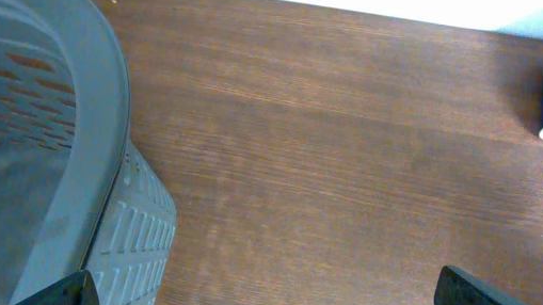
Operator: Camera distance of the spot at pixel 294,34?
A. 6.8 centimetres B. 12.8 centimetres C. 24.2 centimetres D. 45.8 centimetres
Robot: D
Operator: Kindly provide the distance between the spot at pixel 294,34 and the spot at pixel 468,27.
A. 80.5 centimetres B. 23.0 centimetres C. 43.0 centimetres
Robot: B
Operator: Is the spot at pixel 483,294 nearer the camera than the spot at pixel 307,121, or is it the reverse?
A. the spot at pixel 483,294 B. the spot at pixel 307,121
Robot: A
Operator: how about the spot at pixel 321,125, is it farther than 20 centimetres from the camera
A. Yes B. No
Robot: A
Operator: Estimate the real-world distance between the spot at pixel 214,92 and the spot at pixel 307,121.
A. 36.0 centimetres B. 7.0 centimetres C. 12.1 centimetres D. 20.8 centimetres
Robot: C
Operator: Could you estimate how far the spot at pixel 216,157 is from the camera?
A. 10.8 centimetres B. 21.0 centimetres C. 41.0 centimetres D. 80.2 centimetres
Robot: C
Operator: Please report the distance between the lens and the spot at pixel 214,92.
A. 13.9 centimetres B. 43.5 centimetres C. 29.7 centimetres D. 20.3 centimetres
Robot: B
